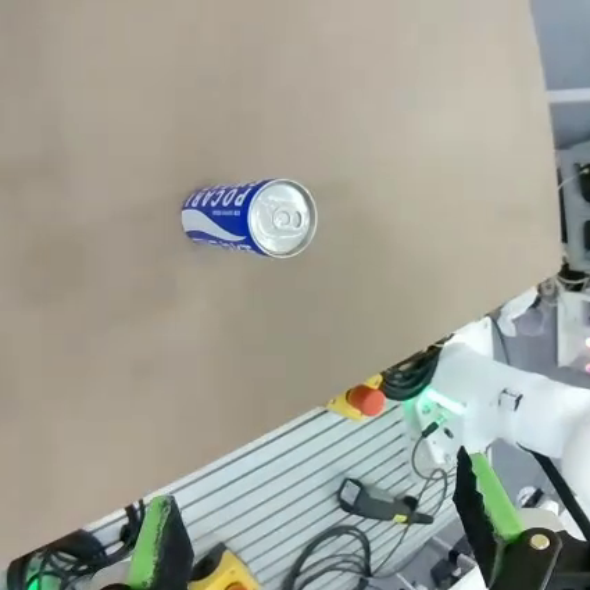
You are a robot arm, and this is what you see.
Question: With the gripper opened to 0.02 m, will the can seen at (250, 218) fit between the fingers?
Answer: No

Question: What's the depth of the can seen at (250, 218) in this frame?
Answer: Estimated at 12.1 in.

